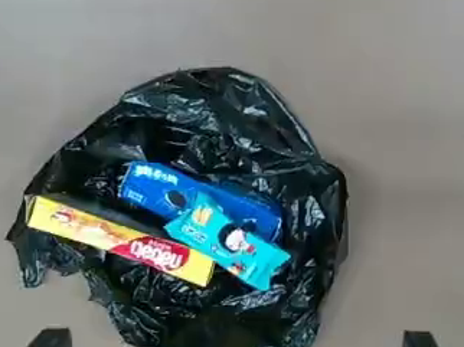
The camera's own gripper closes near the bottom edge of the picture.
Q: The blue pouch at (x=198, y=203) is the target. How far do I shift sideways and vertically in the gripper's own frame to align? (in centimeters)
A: 7.5 centimeters to the left and 5.1 centimeters down
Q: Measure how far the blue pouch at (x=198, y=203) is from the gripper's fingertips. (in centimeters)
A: 43.7 centimeters
